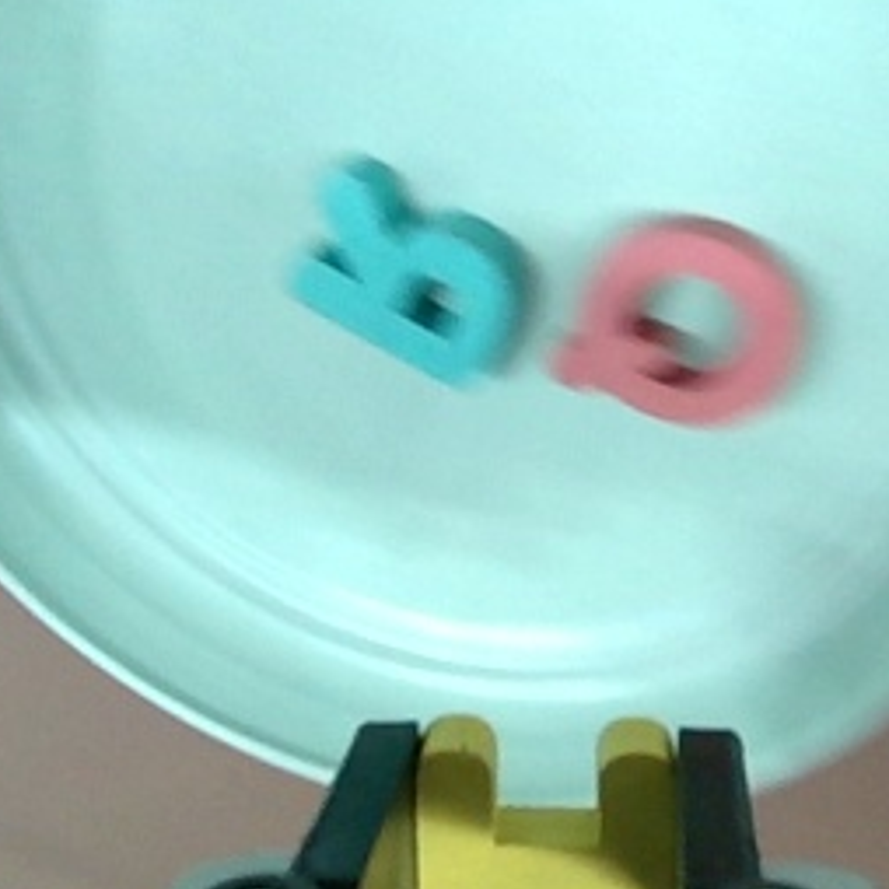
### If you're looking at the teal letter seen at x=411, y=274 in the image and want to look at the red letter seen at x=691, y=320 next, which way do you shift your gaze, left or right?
right

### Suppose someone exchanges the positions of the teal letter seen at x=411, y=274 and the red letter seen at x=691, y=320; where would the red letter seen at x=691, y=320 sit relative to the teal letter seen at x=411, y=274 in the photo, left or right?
left

